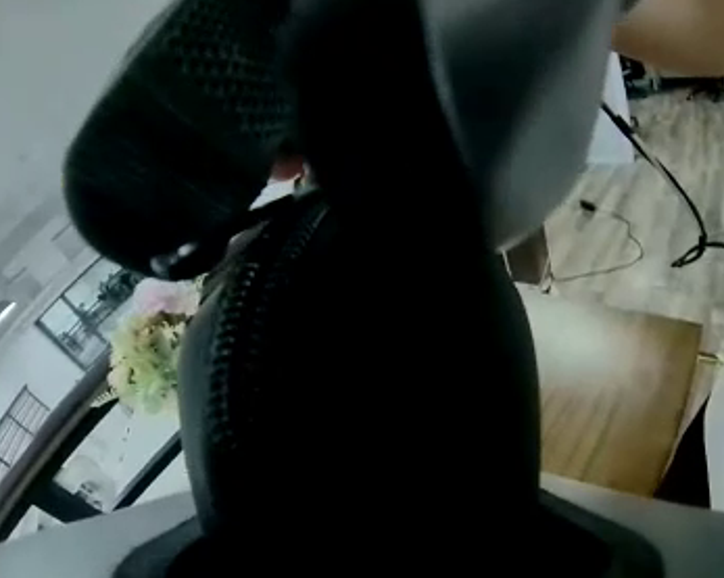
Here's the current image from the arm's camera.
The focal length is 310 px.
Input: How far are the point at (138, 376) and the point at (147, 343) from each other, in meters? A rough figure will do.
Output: About 0.05m.
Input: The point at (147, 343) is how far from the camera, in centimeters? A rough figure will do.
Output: About 38cm.
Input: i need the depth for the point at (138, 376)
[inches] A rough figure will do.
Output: About 15in.
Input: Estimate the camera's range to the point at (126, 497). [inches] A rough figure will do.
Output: About 20in.
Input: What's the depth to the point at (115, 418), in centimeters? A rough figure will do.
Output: About 490cm.
